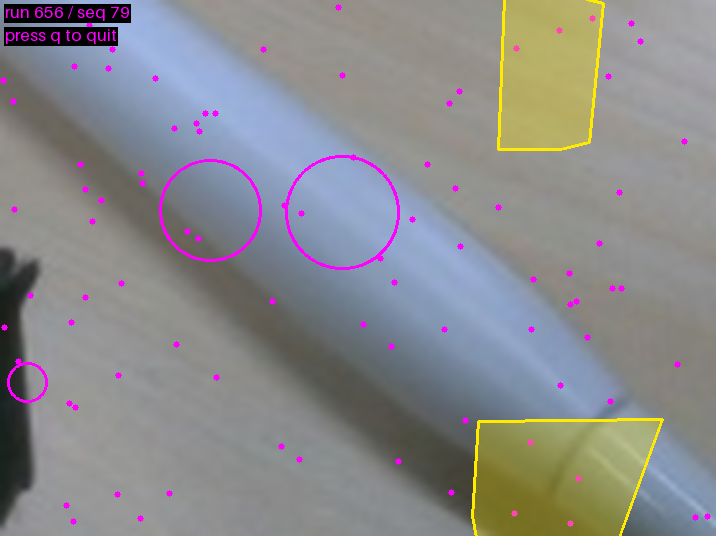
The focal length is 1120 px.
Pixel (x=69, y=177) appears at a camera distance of 0.185 m.
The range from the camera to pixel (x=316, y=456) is 0.155 m.
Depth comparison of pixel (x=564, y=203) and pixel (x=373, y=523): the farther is pixel (x=564, y=203).
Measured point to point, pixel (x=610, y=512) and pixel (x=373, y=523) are 0.031 m apart.
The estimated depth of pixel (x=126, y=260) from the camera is 0.175 m.
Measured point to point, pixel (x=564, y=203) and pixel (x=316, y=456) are 0.059 m apart.
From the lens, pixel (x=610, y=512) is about 0.137 m away.
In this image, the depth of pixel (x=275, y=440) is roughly 0.156 m.
